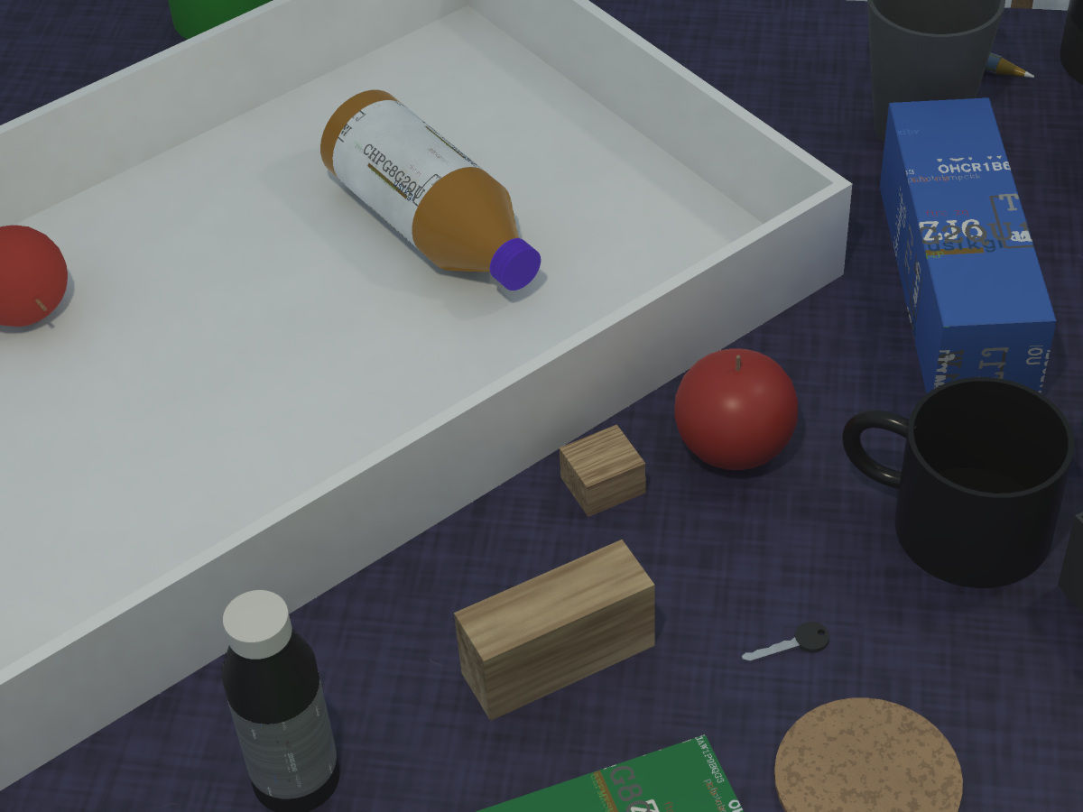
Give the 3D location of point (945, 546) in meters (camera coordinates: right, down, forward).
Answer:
(0.217, 0.075, 1.022)

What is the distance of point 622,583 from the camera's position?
98.4cm

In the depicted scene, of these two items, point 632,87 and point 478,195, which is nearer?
point 478,195

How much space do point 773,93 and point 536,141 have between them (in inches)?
6.85

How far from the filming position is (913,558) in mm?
1050

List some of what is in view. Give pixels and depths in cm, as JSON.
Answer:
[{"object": "key", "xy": [801, 641], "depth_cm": 101.5}, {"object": "box", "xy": [963, 245], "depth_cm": 112.1}]

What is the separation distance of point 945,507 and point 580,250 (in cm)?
33.6

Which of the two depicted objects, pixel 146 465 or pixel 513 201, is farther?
pixel 513 201

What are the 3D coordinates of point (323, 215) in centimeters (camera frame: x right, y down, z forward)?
(-14.5, -12.7, 126.9)

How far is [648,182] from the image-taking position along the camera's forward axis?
1.278 m

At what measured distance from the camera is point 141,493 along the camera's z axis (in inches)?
43.61

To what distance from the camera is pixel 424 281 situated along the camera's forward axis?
122.1 centimetres

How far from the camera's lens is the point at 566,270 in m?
1.222

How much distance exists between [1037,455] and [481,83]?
1.674ft

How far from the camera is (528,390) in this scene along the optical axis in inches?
42.05

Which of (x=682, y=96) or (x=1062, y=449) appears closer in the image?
(x=1062, y=449)

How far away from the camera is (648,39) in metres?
1.393

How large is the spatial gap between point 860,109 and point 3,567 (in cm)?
65.4
